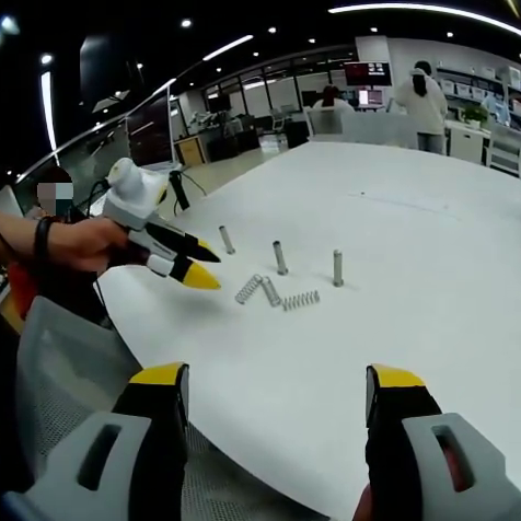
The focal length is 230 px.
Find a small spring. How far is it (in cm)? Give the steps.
Location: (255, 281)
Opposite edges: (238, 301), (260, 276)
Size in pixels = sqrt((260 - 238)^2 + (301 - 276)^2) = 33 px
Real size: about 5.4 cm
Distance from the camera = focal length * real size / size in pixels = 230 * 5.4 / 33 = 37.6 cm
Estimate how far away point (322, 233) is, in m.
0.433
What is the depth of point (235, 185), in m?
0.761
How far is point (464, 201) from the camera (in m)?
0.432
